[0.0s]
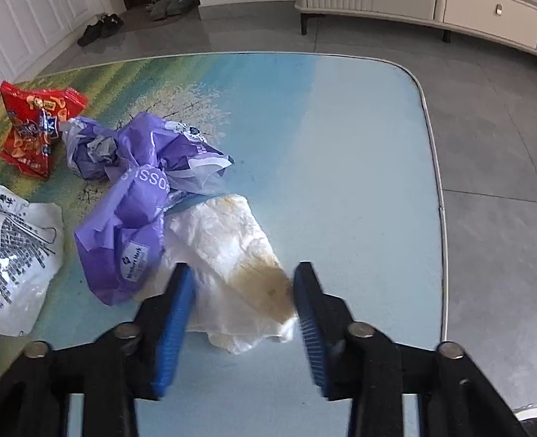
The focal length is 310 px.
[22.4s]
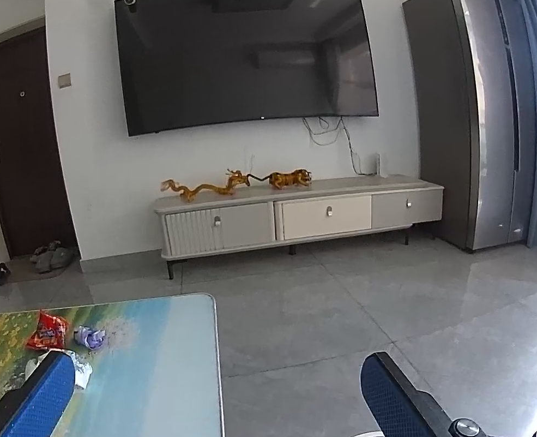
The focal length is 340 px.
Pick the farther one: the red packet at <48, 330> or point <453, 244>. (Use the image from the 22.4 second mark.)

point <453, 244>

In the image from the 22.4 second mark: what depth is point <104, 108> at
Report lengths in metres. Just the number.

1.762

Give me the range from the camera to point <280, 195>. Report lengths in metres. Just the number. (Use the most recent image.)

1.833

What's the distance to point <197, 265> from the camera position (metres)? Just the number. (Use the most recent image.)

1.958

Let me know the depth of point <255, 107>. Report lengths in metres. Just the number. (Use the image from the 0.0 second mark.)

0.200

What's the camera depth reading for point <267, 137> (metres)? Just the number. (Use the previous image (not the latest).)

0.183

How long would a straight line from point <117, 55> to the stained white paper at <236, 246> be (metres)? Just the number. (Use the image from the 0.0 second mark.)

1.765

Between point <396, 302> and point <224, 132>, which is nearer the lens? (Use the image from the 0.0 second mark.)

point <396, 302>

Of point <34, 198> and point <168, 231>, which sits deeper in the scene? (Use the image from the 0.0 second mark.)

point <34, 198>

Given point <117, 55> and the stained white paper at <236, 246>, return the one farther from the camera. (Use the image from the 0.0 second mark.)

point <117, 55>

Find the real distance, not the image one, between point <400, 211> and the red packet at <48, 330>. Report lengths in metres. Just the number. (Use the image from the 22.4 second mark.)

1.978

